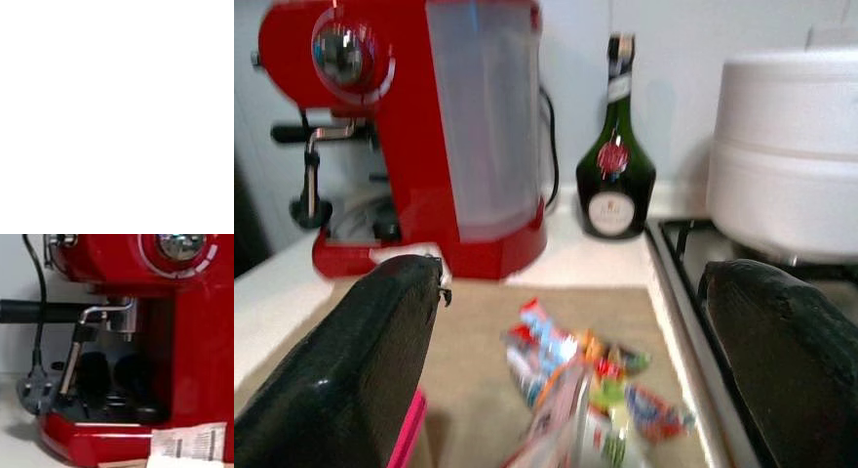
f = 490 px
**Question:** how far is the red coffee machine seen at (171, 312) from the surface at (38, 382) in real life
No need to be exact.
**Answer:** About 158 millimetres.

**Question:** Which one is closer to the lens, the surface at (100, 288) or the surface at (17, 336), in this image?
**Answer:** The surface at (100, 288).

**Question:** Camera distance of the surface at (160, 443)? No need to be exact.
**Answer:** About 471 millimetres.

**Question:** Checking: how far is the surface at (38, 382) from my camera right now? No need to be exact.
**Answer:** About 514 millimetres.

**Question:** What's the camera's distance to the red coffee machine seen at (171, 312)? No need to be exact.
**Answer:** About 484 millimetres.

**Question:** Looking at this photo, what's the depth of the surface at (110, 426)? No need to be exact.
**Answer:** About 484 millimetres.

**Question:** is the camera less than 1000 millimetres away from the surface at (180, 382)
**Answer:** Yes.

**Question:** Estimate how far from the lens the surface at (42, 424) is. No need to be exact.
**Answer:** About 523 millimetres.

